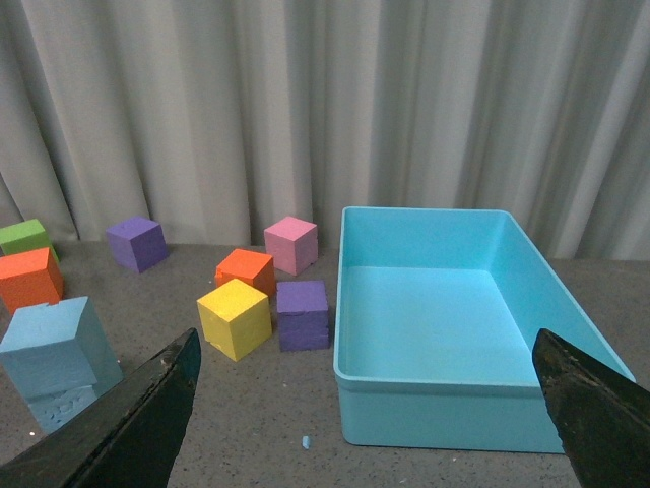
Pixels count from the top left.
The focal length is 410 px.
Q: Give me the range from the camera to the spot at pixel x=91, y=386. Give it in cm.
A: 36.8
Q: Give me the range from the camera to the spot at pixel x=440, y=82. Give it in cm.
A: 60.3
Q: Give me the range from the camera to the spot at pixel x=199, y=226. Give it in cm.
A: 71.2
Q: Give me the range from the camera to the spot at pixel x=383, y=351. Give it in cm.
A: 47.9
